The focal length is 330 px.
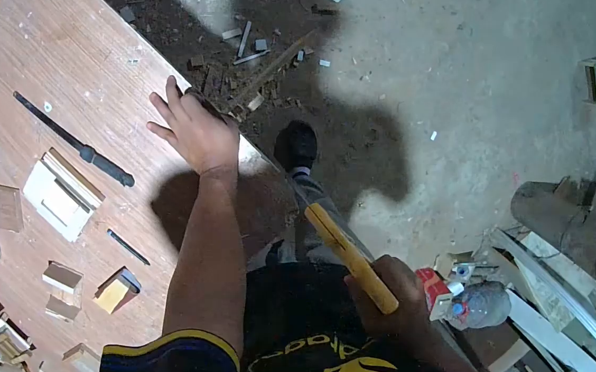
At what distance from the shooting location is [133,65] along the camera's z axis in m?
0.45

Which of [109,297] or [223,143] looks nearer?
[223,143]

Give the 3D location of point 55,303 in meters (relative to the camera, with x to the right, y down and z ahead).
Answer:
(-0.533, 0.249, 0.531)

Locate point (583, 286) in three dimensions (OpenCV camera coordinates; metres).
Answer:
(1.884, 0.617, 1.436)

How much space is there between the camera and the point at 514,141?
1511 millimetres

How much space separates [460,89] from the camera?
4.480ft

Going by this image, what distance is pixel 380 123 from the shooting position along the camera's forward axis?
1.35 meters

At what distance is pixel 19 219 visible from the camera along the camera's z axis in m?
0.48

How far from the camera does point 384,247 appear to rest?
1.54m

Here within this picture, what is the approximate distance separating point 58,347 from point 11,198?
1.407 ft

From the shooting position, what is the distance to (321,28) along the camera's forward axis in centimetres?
115.9

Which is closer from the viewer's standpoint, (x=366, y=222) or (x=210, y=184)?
(x=210, y=184)

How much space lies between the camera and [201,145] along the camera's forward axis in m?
0.46

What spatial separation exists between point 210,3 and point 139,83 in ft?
2.67

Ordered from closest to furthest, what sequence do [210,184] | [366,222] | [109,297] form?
[210,184], [109,297], [366,222]

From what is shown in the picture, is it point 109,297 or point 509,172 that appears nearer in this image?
point 109,297

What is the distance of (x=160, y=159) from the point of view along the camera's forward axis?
0.50 meters

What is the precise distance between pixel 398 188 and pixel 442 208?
0.32 m

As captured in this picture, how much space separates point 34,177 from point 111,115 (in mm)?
186

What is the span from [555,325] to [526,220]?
73.7 centimetres

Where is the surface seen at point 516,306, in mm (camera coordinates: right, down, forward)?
(1430, 758, 1652)

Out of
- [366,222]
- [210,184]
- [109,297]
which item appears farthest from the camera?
[366,222]

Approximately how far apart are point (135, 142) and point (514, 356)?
2.41 meters
